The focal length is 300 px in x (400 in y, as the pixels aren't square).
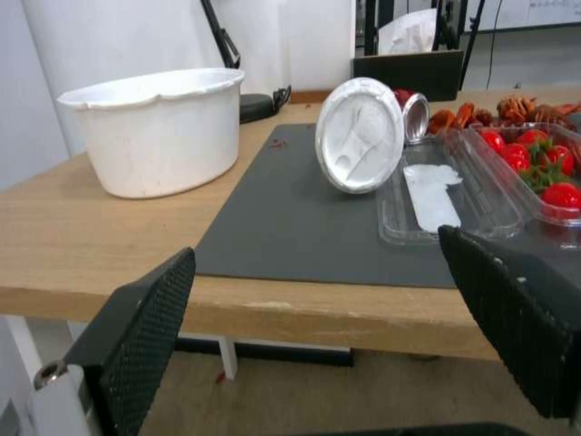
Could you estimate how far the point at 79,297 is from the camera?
9.37 inches

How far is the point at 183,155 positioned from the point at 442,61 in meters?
0.562

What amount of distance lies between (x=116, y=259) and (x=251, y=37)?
0.630 meters

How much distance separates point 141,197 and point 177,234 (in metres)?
0.100

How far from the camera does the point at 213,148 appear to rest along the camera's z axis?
1.213 feet

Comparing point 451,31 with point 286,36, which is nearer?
point 286,36

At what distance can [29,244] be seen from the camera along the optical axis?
11.88 inches

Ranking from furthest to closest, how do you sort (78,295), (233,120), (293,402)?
(293,402) > (233,120) > (78,295)

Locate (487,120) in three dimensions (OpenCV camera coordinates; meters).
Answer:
(0.282, -0.107, 0.416)

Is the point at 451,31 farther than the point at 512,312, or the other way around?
the point at 451,31

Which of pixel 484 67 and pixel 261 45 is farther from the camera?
pixel 484 67

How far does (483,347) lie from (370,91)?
0.598 feet

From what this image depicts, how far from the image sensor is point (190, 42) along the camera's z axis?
79.4 cm

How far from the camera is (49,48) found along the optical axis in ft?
2.806

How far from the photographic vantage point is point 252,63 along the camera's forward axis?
2.576ft

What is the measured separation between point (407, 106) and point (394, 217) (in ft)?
0.614

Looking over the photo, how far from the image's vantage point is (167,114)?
1.038 ft

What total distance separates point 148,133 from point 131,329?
285mm

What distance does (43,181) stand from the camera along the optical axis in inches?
17.51

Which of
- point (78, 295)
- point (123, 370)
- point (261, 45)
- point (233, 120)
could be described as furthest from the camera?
point (261, 45)

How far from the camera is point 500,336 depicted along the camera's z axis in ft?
0.277

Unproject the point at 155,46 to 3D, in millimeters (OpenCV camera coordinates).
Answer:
(-370, -363, 811)

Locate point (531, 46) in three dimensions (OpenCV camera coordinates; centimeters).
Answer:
(191.4, -103.9, 231.2)
